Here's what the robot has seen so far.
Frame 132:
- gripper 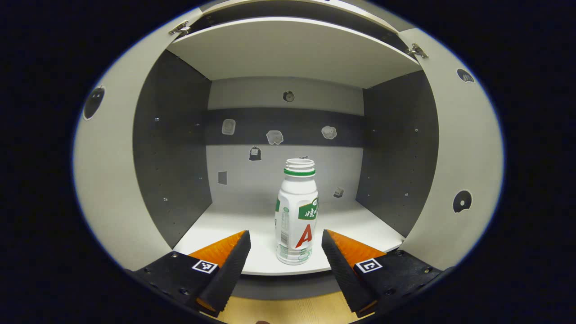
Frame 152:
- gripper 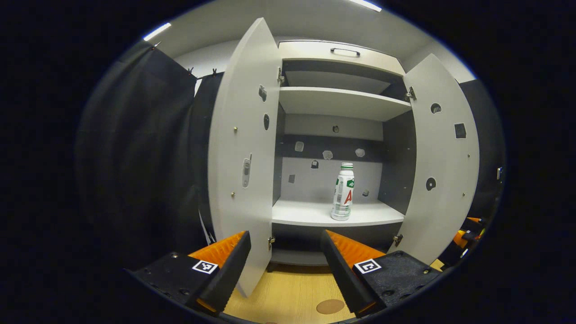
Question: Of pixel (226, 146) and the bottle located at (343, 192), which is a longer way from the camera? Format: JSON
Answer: {"estimate": "bottle located at (343, 192)"}

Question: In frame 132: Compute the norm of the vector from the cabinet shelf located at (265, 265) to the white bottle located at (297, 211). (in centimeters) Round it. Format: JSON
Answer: {"estimate_cm": 15}

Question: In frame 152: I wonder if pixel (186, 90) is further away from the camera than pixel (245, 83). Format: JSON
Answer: {"estimate": true}

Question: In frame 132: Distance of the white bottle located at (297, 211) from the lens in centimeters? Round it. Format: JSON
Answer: {"estimate_cm": 16}

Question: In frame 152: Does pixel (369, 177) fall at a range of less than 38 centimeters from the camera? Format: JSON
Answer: {"estimate": false}

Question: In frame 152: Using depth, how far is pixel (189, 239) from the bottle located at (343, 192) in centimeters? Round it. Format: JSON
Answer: {"estimate_cm": 109}

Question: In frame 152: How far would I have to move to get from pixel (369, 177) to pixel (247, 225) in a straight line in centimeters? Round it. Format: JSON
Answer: {"estimate_cm": 62}

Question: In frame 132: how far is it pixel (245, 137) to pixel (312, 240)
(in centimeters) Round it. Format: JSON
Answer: {"estimate_cm": 33}

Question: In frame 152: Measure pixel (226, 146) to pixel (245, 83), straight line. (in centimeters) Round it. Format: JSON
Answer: {"estimate_cm": 12}

